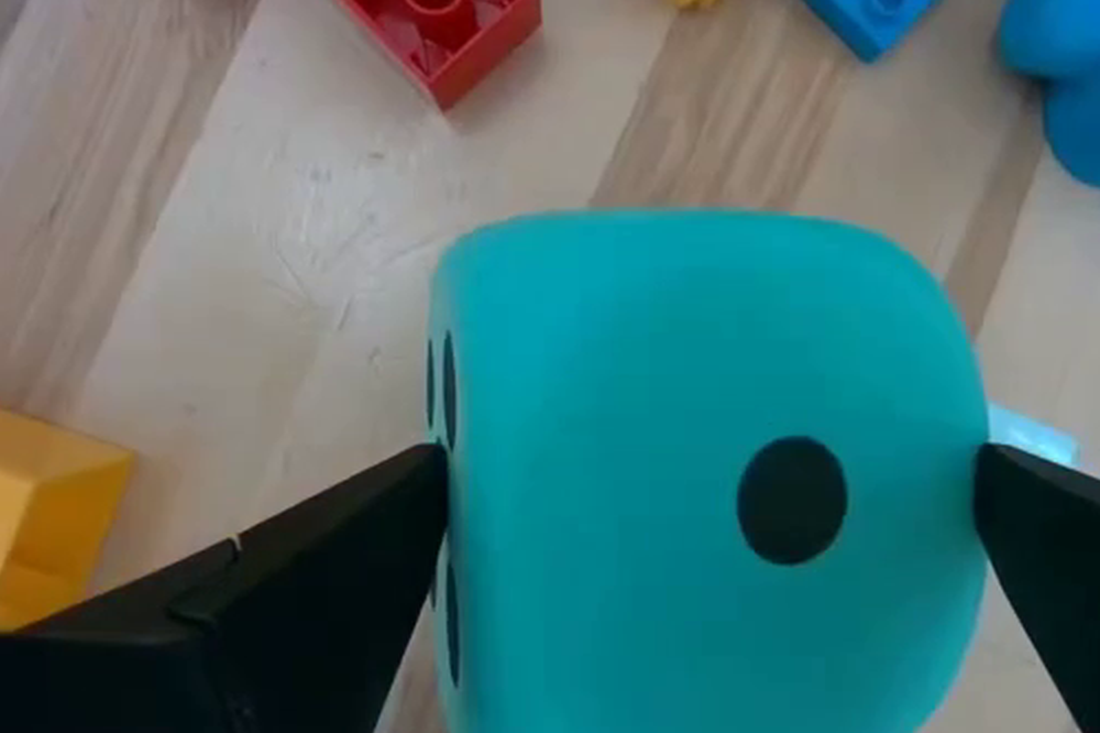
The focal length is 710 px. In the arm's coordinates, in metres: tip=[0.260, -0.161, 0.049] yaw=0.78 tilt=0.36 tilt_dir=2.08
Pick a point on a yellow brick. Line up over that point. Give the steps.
Yellow brick: pixel (36, 478)
Spot straight below the gripper: (719, 478)
Gap right in the picture ≈ -0.124 m
Gap up in the picture ≈ -0.004 m
Picture right, in the arm's axes = (cos(yaw), sin(yaw)) = (cos(0.78), sin(0.78)) = (0.711, 0.703)
Picture up, in the arm's axes = (-sin(yaw), cos(yaw)) = (-0.703, 0.711)
Move = gap right × picture right + gap up × picture up = -0.124 × (0.711, 0.703) + (-0.004) × (-0.703, 0.711) = (-0.085, -0.090) m
Goal = tip + move = (0.260, -0.161) + (-0.085, -0.090) = (0.175, -0.251) m
Length of the move = √((-0.085)² + (-0.090)²) = 0.124 m
Already lined up (within 0.02 m)? 0.124 ≥ 0.02, so no
